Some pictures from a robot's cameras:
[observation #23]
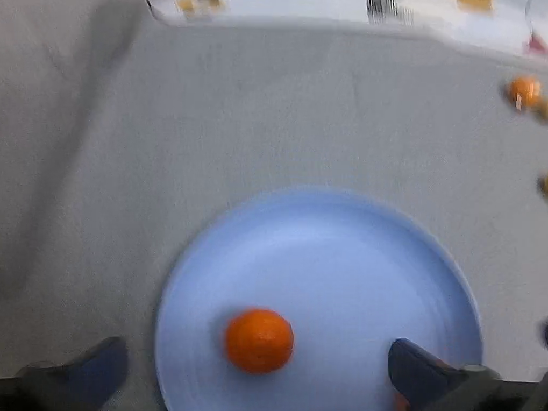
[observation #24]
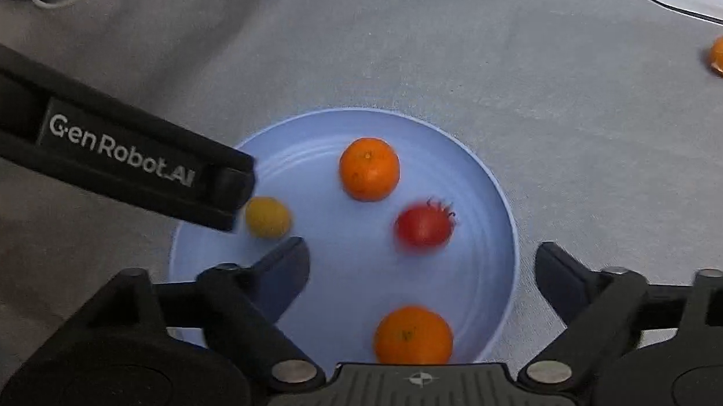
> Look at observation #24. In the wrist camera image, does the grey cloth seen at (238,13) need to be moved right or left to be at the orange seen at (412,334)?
Right
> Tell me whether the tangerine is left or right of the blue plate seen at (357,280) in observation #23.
Left
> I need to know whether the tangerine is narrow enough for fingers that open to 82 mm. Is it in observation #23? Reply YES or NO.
YES
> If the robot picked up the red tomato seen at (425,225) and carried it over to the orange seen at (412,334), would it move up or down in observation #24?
Down
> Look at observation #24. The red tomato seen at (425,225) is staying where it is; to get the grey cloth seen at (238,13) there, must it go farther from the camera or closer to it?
Closer
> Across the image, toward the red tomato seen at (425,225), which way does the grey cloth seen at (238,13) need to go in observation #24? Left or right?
Right
